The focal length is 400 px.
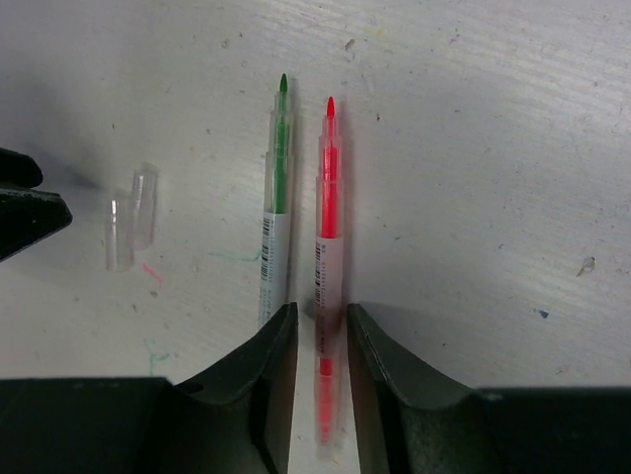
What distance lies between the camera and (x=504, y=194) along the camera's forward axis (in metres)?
0.122

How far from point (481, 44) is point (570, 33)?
0.023 meters

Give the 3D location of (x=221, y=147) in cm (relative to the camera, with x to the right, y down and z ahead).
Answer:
(-3.5, -3.3, 14.9)

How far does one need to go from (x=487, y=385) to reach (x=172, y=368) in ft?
0.464

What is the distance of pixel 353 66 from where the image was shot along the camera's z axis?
126mm

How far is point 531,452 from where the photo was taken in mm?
30

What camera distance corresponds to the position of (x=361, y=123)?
13.0cm

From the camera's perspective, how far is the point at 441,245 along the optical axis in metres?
0.132

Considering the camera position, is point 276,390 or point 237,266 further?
point 237,266

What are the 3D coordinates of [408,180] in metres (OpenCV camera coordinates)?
(0.031, -0.019, 0.130)

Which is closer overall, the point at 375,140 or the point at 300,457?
the point at 375,140

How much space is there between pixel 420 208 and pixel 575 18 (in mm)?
66

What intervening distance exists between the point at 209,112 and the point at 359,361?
10.2cm

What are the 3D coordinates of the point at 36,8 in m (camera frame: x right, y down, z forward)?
(-0.109, -0.090, 0.158)

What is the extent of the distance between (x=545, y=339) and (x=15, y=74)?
0.233m

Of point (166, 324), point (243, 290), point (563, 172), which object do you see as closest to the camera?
point (563, 172)

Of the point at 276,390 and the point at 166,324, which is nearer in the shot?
the point at 276,390

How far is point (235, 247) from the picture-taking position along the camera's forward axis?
160mm

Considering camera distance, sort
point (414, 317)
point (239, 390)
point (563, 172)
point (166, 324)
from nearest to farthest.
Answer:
point (239, 390) < point (563, 172) < point (414, 317) < point (166, 324)

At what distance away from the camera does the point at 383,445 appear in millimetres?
66

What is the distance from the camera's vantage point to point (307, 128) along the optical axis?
13.6 centimetres

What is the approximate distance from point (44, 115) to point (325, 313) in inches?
5.80

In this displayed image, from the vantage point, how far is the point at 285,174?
137mm
